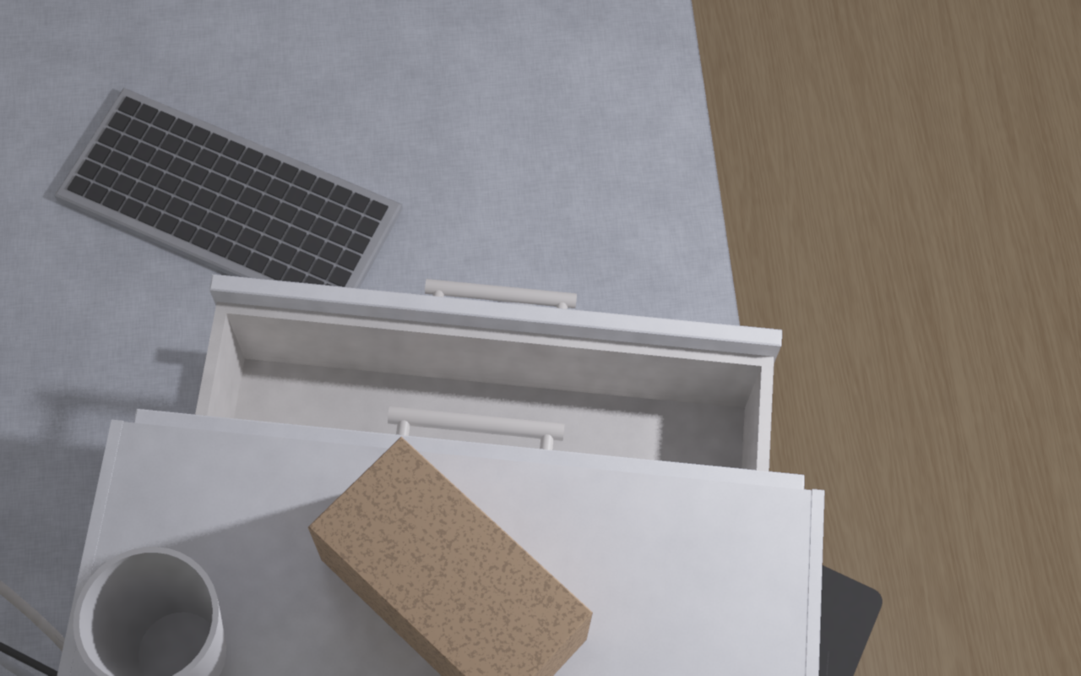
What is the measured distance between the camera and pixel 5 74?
157.7 cm

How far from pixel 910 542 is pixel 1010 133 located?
713 millimetres

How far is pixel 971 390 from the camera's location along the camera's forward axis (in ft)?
7.925

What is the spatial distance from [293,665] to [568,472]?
0.620 ft

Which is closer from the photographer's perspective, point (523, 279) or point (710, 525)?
point (710, 525)

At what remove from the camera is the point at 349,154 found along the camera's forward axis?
61.09 inches

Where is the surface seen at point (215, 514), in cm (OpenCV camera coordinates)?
(-18.5, 10.0, 91.7)

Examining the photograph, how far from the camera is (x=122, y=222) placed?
59.21 inches

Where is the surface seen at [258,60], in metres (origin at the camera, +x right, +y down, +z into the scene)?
(-0.279, -0.274, 1.590)

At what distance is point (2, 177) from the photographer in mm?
1535

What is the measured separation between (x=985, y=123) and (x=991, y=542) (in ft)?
2.290

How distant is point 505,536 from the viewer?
33.19 inches

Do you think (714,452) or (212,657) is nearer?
(212,657)

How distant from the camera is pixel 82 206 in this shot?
4.955ft

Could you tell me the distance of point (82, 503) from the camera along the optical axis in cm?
141.4

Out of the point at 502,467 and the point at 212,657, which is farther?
the point at 502,467

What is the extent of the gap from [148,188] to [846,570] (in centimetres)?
122.7
